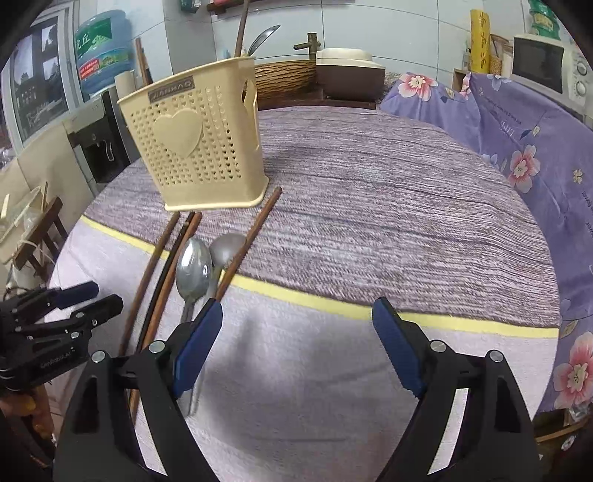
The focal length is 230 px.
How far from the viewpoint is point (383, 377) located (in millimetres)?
113

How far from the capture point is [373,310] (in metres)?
0.11

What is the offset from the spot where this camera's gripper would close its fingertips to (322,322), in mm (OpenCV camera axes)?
(16, 20, 17)

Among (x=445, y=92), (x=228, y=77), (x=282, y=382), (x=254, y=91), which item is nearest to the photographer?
(x=282, y=382)

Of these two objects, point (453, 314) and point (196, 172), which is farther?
point (196, 172)

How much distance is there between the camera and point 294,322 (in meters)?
0.15

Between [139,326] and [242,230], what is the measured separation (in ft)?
0.44

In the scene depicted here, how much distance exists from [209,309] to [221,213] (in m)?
0.16

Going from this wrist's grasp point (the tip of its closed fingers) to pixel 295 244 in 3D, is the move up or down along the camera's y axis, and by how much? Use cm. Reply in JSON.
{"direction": "up", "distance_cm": 3.2}

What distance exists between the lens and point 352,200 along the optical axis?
0.24m

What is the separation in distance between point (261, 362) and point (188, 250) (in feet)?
0.35

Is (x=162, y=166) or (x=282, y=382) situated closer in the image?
(x=282, y=382)

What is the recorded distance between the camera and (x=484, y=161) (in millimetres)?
295

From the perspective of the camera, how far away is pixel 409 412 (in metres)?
0.09

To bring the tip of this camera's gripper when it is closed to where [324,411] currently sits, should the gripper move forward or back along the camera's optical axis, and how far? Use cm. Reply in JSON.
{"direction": "back", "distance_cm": 2.7}

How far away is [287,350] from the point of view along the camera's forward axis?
0.438 feet

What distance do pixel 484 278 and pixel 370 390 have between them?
0.454 ft

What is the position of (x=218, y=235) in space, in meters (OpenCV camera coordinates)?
(-0.078, -0.004, 0.216)

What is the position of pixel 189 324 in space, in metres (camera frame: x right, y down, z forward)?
(-0.046, 0.036, 0.085)

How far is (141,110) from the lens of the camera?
0.16 meters

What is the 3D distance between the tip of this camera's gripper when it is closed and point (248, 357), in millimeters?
52

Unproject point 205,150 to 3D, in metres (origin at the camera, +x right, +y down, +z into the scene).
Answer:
(-0.089, -0.086, 0.197)

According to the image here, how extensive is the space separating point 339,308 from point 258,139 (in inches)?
7.49

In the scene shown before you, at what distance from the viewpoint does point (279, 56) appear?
888 mm

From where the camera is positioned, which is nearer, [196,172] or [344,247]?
[344,247]

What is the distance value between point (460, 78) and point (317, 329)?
4.308 ft

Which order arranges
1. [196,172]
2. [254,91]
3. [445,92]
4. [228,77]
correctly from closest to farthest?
[228,77]
[254,91]
[196,172]
[445,92]
